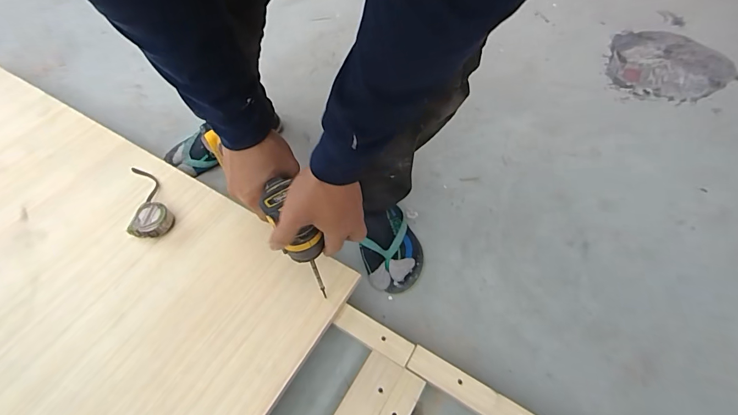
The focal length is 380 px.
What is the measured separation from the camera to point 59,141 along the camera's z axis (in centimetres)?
80.8

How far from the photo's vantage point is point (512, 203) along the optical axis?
799 millimetres

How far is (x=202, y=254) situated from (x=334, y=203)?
0.365 meters

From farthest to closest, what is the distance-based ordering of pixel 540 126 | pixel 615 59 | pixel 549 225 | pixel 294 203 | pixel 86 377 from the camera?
pixel 615 59 > pixel 540 126 > pixel 549 225 > pixel 86 377 > pixel 294 203

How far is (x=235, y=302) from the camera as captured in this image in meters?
0.603

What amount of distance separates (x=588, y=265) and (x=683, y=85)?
2.130 feet

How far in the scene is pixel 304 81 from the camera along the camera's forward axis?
1.010m

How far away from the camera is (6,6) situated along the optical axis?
1.203 m

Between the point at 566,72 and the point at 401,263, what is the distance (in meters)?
0.767

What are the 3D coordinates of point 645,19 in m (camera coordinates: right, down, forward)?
(1.086, -0.737, 1.498)

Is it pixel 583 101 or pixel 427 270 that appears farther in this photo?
pixel 583 101

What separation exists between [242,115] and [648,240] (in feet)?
2.554

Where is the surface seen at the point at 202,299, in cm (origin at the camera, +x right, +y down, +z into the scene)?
(-26.7, 14.6, 61.0)

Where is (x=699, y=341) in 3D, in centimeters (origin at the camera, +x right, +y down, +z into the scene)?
(54.8, 22.2, 63.4)

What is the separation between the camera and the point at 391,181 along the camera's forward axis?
2.146 feet

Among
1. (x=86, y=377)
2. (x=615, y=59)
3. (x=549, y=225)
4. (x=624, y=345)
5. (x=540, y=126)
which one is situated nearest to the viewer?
(x=86, y=377)

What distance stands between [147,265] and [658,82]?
1248mm

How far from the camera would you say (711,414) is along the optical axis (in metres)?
0.567

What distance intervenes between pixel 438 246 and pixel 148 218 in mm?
528

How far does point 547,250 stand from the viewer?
0.739 metres

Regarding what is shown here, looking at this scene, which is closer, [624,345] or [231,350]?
[231,350]

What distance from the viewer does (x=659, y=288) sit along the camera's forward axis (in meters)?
0.690

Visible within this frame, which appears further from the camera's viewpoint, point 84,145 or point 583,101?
point 583,101
